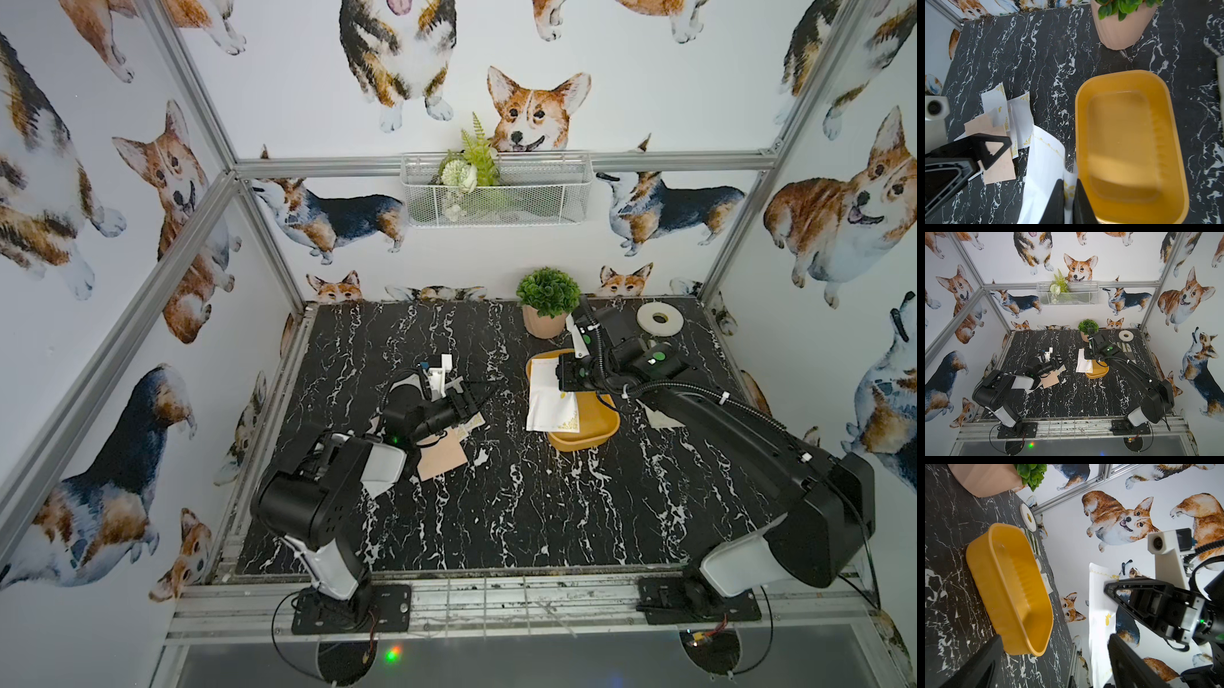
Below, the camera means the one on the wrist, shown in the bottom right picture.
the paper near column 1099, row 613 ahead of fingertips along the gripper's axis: 8.3 centimeters
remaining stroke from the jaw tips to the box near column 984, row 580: 11.9 centimeters
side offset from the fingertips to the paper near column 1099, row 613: Right by 6.4 centimeters
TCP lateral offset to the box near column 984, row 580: Left by 11.4 centimeters
